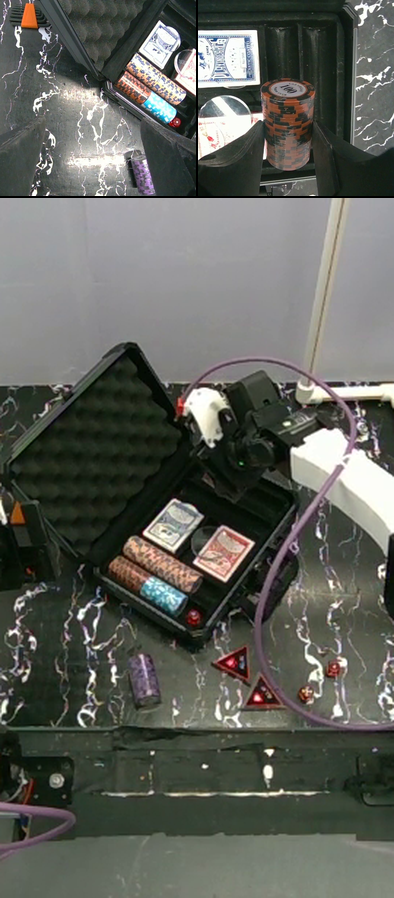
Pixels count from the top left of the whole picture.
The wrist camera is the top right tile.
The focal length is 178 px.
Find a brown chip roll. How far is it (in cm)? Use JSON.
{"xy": [287, 123], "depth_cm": 12.2}
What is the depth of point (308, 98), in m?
0.120
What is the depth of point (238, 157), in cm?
7.0
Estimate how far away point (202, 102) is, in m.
0.224
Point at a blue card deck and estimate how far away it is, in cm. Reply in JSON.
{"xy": [217, 58], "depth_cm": 20.5}
